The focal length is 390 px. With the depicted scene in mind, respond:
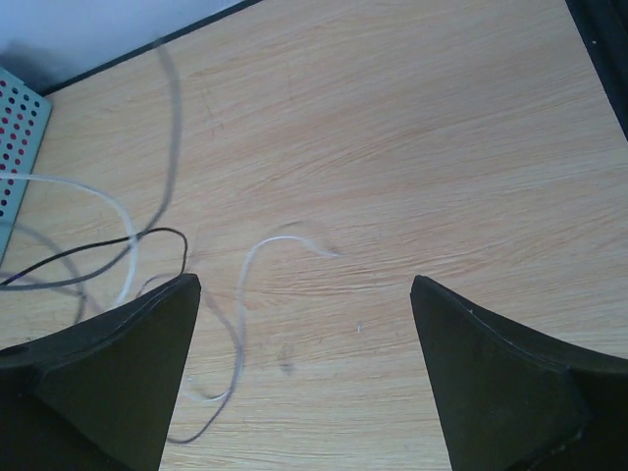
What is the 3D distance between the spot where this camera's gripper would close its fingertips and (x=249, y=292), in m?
0.23

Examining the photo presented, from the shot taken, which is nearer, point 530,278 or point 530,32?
point 530,278

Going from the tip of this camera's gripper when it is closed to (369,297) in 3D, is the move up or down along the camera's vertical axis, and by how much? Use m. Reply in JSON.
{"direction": "down", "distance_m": 0.033}

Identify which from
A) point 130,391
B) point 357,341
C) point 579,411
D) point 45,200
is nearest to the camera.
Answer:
point 579,411

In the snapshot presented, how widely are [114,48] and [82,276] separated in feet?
1.11

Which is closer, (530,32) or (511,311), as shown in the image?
(511,311)

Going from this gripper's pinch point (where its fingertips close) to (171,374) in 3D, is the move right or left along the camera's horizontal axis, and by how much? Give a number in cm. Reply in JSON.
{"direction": "left", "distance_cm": 4.0}

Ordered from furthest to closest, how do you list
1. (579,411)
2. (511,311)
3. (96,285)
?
(96,285) > (511,311) > (579,411)

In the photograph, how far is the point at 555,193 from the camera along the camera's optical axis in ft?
0.99

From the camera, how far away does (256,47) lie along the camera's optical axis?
453 millimetres

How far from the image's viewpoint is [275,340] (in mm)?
350

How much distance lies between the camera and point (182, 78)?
1.586 ft

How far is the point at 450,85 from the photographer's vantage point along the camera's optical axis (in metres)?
0.36

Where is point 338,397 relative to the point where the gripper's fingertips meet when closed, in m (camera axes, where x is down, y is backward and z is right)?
(0.115, -0.169, 0.024)

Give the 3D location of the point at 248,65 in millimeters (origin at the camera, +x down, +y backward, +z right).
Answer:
(-203, -450, -79)

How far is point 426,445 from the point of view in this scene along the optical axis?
0.29 meters

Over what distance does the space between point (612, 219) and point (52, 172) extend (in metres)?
0.64

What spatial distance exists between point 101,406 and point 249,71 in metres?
0.43

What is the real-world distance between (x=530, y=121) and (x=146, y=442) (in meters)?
0.35

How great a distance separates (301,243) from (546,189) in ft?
0.69

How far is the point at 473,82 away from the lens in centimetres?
34.9

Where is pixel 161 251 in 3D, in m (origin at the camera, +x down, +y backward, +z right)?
(0.015, -0.422, -0.170)

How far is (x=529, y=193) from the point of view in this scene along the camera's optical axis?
308 mm

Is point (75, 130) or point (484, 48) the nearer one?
point (484, 48)

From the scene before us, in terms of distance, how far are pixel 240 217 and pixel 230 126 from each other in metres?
0.11

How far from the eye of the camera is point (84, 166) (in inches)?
19.85

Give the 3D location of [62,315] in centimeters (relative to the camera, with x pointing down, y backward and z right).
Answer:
(9.1, -44.8, -29.8)
